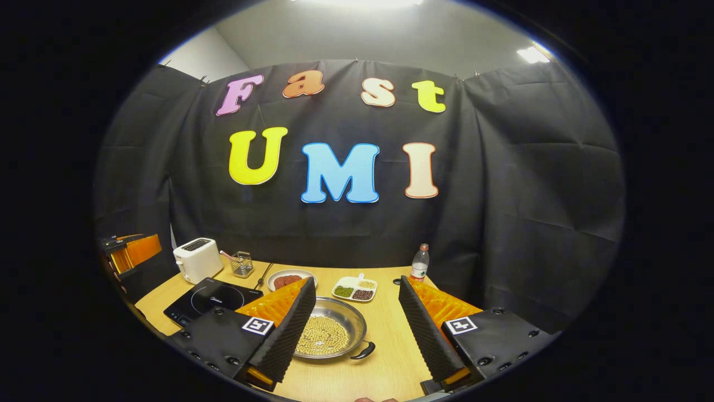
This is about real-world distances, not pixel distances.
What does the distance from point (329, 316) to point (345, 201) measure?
54.8 cm

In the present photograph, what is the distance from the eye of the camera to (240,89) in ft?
2.244

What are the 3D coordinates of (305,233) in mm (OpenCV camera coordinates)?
(-253, 152, 812)

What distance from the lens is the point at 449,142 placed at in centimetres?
84.1

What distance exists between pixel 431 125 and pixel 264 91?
3.162 feet

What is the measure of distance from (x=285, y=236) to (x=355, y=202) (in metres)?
0.383

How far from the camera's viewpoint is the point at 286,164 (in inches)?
30.32

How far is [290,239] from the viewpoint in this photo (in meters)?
0.808

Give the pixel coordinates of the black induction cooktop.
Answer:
[209,299]

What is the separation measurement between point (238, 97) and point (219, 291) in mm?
1126

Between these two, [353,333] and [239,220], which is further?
[239,220]

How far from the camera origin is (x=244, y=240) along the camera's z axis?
0.772 meters

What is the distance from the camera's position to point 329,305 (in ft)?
1.516

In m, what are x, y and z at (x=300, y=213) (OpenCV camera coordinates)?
(-0.268, 0.040, 0.799)

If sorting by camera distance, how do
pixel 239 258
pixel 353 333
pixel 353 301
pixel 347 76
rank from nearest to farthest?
pixel 353 333 → pixel 353 301 → pixel 239 258 → pixel 347 76

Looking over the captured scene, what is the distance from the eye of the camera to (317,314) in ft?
1.481

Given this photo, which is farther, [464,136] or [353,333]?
[464,136]

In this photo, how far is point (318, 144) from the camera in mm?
773
